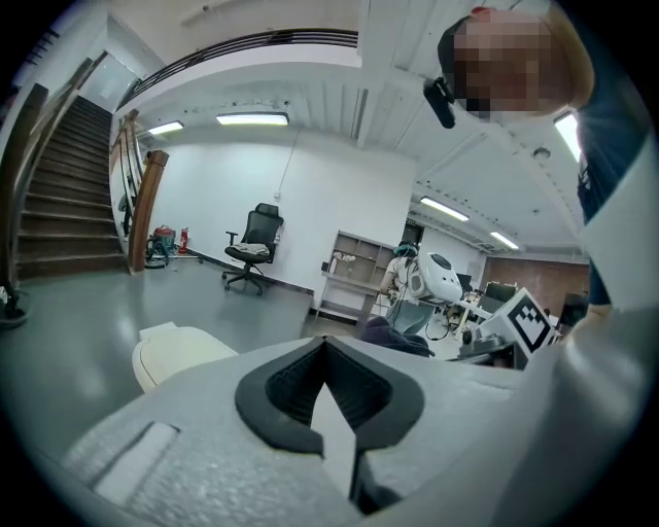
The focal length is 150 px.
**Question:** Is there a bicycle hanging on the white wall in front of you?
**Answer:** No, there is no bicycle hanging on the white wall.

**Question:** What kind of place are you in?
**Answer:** An indoor workspace or lab

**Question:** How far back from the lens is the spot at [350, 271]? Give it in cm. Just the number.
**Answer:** 217

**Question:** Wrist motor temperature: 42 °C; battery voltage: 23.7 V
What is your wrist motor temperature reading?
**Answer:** My wrist motor temperature is 42 °C.

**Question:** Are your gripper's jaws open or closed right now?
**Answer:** Slightly open

